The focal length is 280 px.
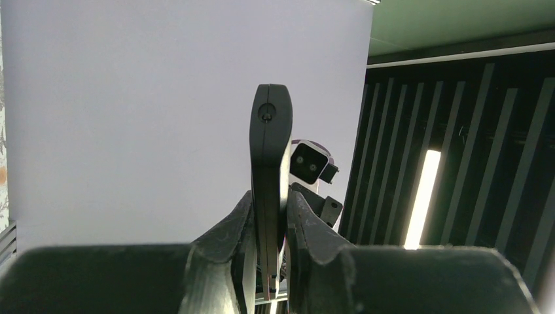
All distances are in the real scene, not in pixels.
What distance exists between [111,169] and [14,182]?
0.642 feet

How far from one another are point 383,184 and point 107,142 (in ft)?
7.698

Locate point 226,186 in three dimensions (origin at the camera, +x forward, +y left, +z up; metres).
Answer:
(0.849, 0.159, -0.079)

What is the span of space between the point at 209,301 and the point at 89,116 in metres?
0.783

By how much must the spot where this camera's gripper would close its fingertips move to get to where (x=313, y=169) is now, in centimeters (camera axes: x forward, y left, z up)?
(19.4, -4.5, 0.7)

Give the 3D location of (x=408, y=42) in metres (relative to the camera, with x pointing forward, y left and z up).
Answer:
(1.991, -0.926, 0.836)

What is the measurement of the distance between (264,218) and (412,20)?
1.961 m

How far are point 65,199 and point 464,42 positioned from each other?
7.425 feet

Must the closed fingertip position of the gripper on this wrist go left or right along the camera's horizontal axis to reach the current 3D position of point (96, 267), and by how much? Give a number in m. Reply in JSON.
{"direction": "left", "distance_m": 0.019}

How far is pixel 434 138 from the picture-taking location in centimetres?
224.2

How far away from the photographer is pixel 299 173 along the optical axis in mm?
347

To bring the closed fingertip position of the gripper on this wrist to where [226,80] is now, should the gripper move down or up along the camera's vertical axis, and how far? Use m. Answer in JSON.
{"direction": "up", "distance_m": 0.242}

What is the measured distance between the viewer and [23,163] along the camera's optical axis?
64.3 cm

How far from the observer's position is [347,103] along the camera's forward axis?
3.136ft

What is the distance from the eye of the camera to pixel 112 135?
0.704 meters

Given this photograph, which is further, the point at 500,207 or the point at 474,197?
the point at 474,197

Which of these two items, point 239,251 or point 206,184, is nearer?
point 239,251

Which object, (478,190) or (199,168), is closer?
(199,168)

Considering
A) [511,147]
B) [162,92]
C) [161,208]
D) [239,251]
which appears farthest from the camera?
[511,147]

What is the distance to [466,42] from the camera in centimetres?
178.4

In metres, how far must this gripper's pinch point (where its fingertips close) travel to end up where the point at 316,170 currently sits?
0.199

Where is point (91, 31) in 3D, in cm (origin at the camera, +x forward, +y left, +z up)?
(64.4, 43.5, 29.9)

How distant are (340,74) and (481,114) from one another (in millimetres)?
1560

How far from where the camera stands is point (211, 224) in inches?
33.73

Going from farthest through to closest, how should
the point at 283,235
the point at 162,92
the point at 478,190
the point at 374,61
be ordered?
1. the point at 374,61
2. the point at 478,190
3. the point at 162,92
4. the point at 283,235

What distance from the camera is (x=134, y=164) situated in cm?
73.8

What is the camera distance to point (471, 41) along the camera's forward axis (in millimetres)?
1756
